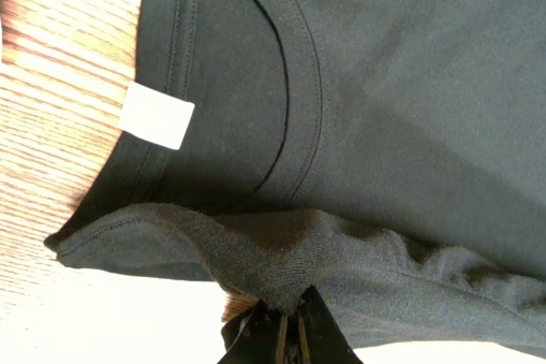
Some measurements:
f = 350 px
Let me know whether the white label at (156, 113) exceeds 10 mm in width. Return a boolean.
True
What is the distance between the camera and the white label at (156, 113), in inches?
7.4 in.
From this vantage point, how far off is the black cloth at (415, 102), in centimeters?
22.3 cm.
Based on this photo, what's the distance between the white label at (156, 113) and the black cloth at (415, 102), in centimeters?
15.7 cm.
